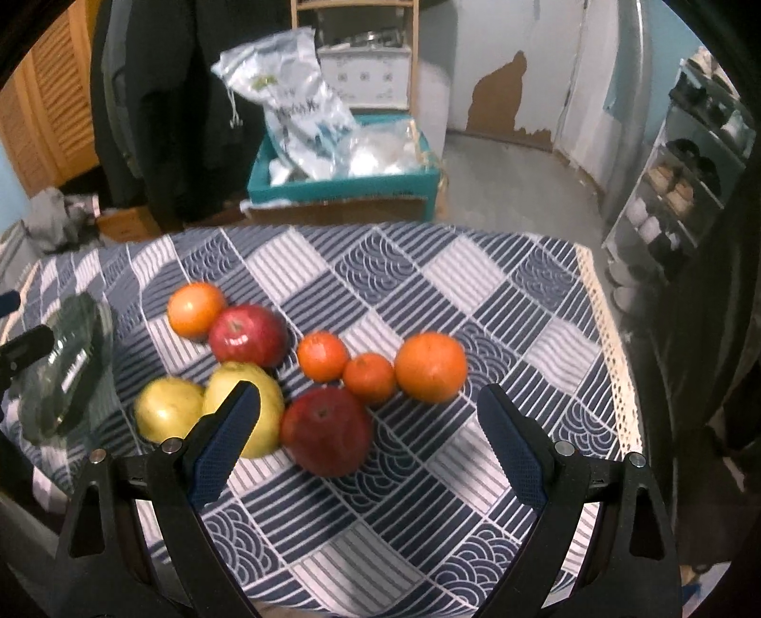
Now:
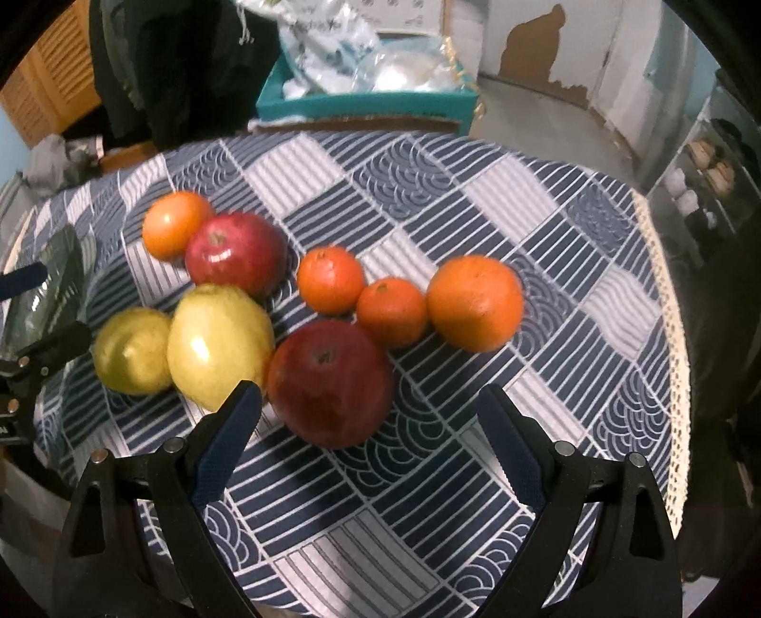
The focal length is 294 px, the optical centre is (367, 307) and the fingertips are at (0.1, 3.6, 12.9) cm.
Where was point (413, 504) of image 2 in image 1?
[395, 517]
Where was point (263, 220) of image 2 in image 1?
[267, 310]
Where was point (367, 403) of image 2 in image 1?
[355, 444]
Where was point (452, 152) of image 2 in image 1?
[414, 240]
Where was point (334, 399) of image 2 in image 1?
[331, 442]
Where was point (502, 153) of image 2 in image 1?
[456, 235]
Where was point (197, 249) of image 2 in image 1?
[220, 334]
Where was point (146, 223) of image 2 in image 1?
[171, 307]
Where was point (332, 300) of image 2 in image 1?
[324, 372]
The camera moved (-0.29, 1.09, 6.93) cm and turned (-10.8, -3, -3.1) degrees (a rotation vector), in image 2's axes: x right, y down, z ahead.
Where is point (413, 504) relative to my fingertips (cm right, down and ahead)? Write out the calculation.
In image 1: (395, 517)
Lens distortion: too large to triangulate
Depth ≈ 14.9 cm
Right of the camera ≈ 2.8 cm
Down from the camera ≈ 12.0 cm
Offset = (right, down, depth) − fingertips = (2.8, 12.0, 14.9) − (0.1, 3.6, 12.9) = (2.7, 8.4, 2.0) cm
Would closing now pinch that exact spot? no
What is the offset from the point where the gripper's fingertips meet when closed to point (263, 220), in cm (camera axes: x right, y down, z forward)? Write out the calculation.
In image 1: (267, 310)
Lens distortion: too large to triangulate
Depth ≈ 18.4 cm
Right of the camera ≈ -7.1 cm
Down from the camera ≈ -5.9 cm
Offset = (right, down, depth) − fingertips = (-7.1, -5.9, 18.4) − (0.1, 3.6, 12.9) = (-7.2, -9.5, 5.5) cm
Would closing now pinch that exact spot? no
